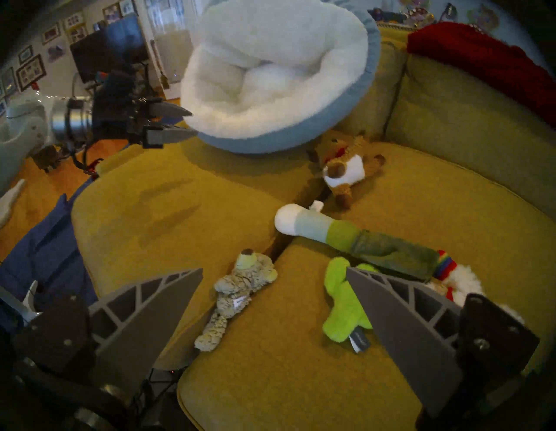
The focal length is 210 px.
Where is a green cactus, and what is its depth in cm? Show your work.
Location: (340, 304)
Edge pixels: (326, 268), (349, 335)
Apparent size = sqrt((349 - 326)**2 + (335 - 268)**2) = 71 px
Actual size ~ 8.7 cm
Distance from the camera = focal length * actual size / apparent size = 210 * 8.7 / 71 = 25.7 cm
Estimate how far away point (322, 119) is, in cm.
36.7
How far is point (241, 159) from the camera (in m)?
0.502
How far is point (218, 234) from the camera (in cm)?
36.6
